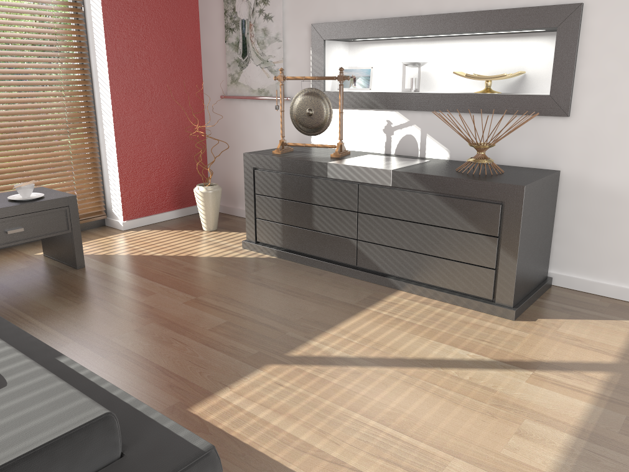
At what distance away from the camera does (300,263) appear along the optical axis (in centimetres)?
322

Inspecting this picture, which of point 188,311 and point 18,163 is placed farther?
point 18,163

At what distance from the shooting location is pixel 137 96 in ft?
12.6

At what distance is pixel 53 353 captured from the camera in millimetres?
1794

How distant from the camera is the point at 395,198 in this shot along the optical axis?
2739 mm

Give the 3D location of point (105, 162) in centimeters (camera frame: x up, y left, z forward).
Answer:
(52, 148, 391)

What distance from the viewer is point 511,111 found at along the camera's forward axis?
2.83 m

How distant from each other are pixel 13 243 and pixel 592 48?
2986 mm

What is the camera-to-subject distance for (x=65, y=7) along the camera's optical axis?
360 cm

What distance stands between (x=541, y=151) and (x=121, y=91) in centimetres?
270

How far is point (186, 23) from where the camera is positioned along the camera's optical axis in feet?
13.3

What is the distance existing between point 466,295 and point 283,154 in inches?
53.2

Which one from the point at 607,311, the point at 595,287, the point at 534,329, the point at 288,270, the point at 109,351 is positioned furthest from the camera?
the point at 288,270

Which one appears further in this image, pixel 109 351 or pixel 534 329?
pixel 534 329

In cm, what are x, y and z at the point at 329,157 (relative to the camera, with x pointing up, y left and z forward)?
(44, -8, 314)

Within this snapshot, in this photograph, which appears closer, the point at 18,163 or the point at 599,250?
the point at 599,250

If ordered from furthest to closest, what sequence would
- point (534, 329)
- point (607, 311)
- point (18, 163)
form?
point (18, 163) > point (607, 311) > point (534, 329)

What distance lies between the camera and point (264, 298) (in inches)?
107

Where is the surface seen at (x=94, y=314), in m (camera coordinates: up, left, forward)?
(-0.36, 1.01, 2.54)

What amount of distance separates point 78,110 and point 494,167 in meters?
2.72

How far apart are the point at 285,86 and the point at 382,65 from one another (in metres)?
0.67

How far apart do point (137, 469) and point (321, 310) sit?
1.40m

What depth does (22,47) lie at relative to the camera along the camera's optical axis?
3.38 meters
